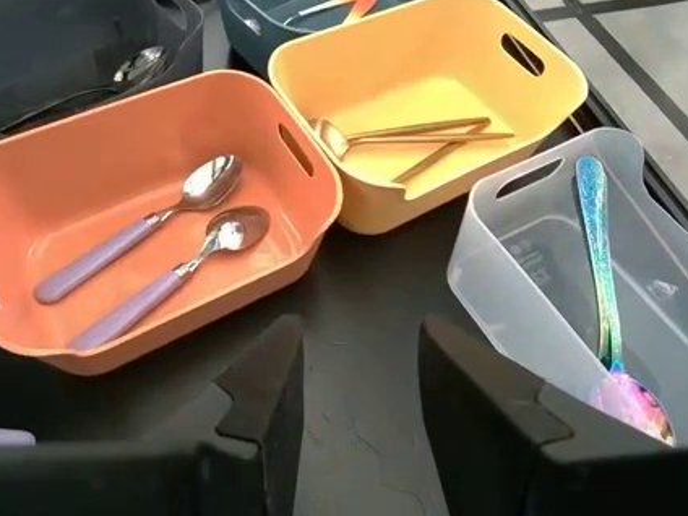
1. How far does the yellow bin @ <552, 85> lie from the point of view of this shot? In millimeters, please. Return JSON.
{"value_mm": 408}
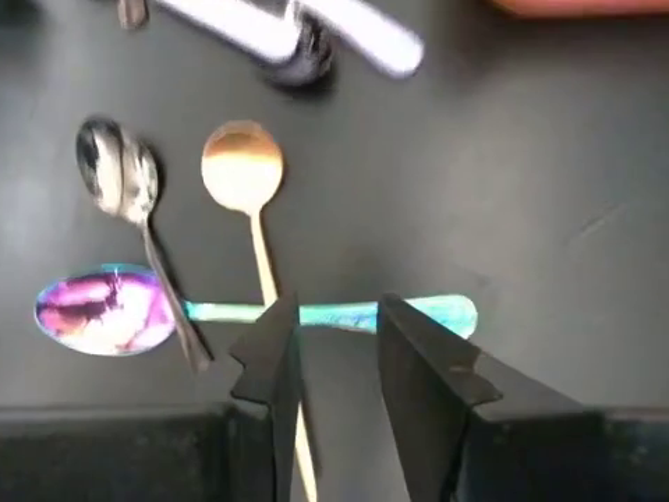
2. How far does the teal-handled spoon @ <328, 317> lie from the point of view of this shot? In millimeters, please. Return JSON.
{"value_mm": 222}
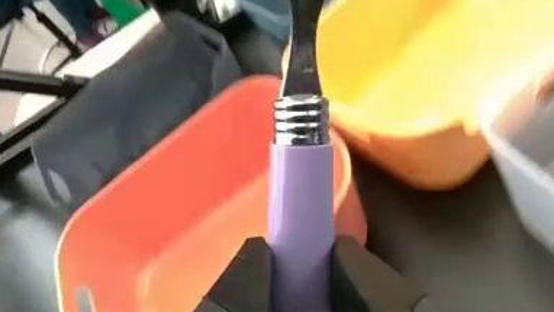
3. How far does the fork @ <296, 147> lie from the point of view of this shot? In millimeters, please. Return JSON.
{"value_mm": 97}
